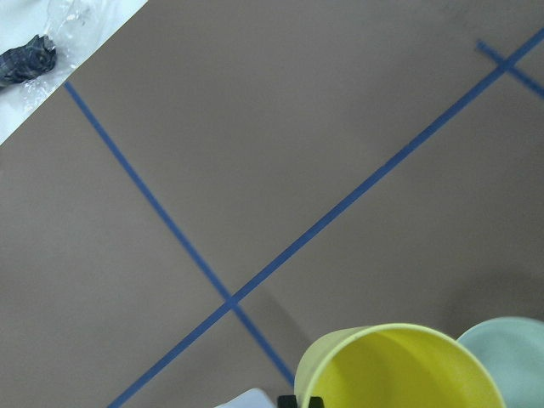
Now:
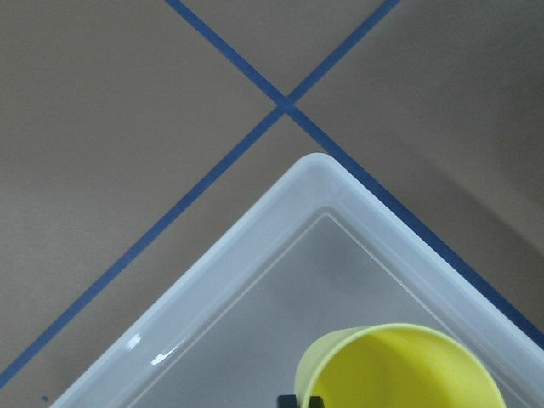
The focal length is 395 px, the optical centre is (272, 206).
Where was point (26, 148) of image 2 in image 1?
[27, 290]
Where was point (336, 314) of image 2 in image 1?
out of view
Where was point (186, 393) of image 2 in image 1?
out of view
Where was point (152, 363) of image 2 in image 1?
out of view
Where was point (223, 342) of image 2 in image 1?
out of view
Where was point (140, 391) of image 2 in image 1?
out of view
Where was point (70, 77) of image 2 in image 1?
[63, 236]
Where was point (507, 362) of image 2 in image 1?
out of view
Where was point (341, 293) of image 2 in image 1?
out of view
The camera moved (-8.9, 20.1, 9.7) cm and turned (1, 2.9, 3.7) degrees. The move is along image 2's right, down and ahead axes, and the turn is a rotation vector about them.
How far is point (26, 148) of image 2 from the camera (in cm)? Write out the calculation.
In image 1: (27, 290)
Lens distortion: small
Corrected for the turn = (27, 290) rotated by (-1, -2.9, -3.7) degrees = (4, 317)
Shift in y = 317 − 148 = 169 px
Pixels from centre = 317 − 206 = 111 px
Depth = (focal length × move down − pixels from centre × move ahead) / shift = (395 × 20.1 − 111 × 9.7) / 169 = (7939.5 − 1076.7) / 169 = 6862.8 / 169 = 40.6 cm
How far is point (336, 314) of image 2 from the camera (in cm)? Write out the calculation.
In image 1: out of view, so can't triangulate
Estimated depth ≈ 30.8 cm
